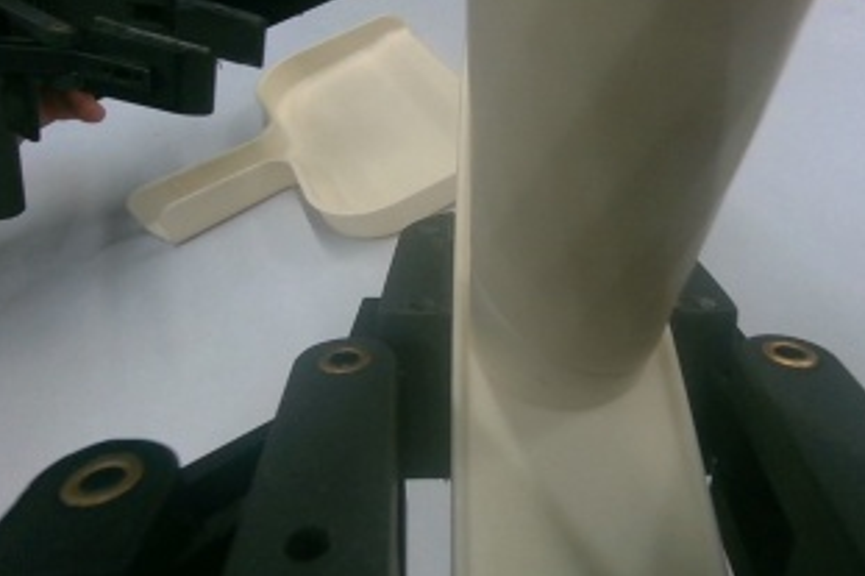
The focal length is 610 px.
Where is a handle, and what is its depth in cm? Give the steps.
Location: (204, 193)
Edges: (142, 224), (282, 156)
Size in pixels = sqrt((282 - 142)**2 + (224 - 156)**2) = 156 px
Real size ~ 8.1 cm
Distance from the camera = focal length * real size / size in pixels = 610 * 8.1 / 156 = 31.7 cm
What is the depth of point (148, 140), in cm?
37.6
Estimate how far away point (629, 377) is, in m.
0.078
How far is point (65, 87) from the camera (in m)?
0.207
